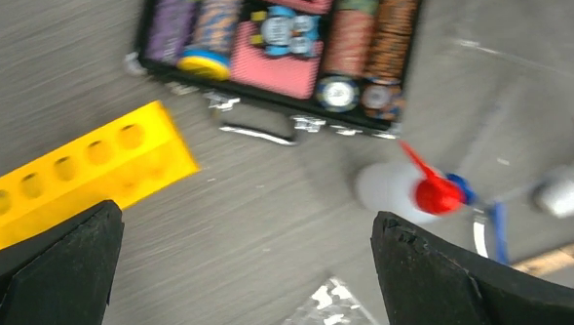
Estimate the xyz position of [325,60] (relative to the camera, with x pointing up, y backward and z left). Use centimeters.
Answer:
(11.0, -46.4, -4.2)

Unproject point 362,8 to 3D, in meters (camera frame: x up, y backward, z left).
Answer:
(0.164, -0.457, -0.079)

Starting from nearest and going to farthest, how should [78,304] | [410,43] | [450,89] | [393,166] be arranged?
[78,304] → [393,166] → [410,43] → [450,89]

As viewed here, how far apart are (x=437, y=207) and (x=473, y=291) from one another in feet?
0.993

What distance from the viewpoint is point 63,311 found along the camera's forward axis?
3.87 inches

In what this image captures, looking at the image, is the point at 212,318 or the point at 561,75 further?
the point at 561,75

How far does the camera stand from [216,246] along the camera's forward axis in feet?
1.554

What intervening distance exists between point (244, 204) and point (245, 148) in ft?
0.208

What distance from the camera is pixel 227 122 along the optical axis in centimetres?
47.4

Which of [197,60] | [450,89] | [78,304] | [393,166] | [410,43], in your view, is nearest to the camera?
[78,304]

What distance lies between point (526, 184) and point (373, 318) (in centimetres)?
25.6

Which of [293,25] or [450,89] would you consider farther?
[450,89]

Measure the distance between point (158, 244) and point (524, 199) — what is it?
45.3 centimetres

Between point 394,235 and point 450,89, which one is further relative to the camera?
point 450,89

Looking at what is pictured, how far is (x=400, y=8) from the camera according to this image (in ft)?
1.535

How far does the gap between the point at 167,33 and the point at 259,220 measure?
22.5 centimetres

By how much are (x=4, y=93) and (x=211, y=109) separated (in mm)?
223

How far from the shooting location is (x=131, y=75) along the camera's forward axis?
0.453m

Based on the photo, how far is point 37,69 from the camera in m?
0.434

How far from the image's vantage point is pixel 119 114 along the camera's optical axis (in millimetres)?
451

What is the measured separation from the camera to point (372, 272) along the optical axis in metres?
0.511

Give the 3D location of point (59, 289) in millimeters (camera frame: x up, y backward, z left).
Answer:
(-30, -96, 54)

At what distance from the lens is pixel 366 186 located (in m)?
0.479
